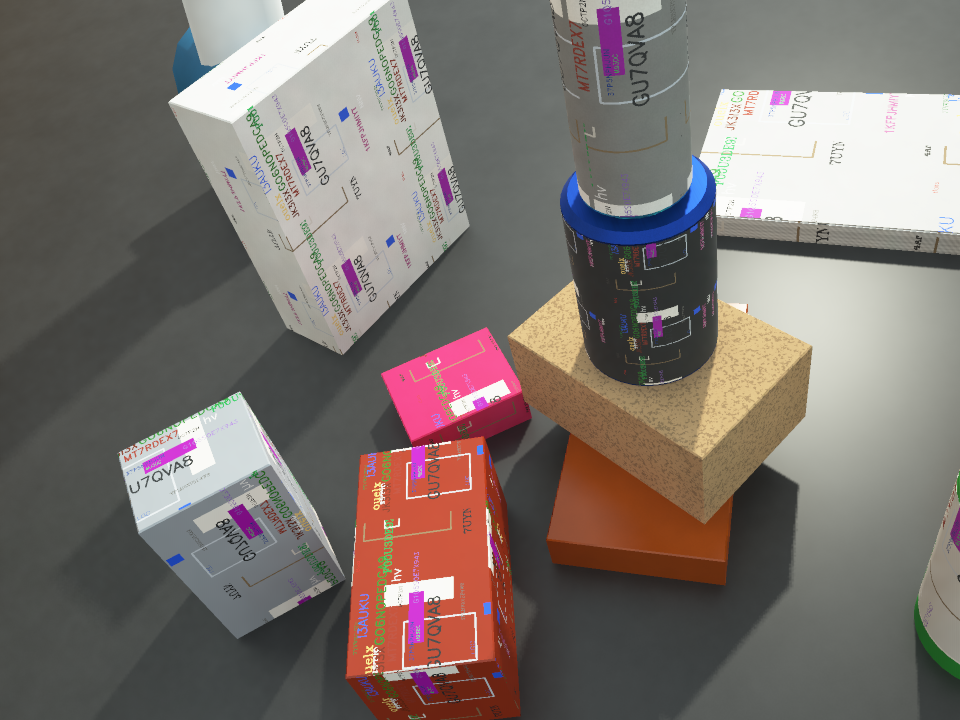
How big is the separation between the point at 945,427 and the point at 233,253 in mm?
575

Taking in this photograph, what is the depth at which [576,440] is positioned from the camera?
55.4cm

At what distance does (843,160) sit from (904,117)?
0.227 feet

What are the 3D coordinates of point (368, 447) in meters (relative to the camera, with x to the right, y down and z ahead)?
(-0.077, 0.060, 0.620)

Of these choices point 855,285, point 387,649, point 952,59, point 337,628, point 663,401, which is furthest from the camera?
point 952,59

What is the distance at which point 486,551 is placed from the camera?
0.46 metres

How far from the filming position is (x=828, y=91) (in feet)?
2.54

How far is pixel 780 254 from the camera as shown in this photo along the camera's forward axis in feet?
2.17

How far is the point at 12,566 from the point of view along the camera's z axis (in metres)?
0.61

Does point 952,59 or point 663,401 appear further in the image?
point 952,59

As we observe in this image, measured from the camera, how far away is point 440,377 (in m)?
0.61

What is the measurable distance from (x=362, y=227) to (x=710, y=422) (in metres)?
0.30

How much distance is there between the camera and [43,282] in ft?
2.71

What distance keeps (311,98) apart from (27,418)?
35.5 cm

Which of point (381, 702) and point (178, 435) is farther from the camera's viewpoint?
point (178, 435)

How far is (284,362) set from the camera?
2.270 feet

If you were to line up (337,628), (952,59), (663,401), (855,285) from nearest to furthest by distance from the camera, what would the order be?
(663,401), (337,628), (855,285), (952,59)

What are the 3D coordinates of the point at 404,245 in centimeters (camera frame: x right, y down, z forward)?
(-5.8, -8.8, 69.5)

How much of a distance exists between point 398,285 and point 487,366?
0.451 ft

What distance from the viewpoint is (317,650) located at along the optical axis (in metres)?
0.53

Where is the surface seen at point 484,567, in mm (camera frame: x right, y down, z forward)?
(2, 105, 457)

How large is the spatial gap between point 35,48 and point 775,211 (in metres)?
0.99

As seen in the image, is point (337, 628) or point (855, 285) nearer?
point (337, 628)
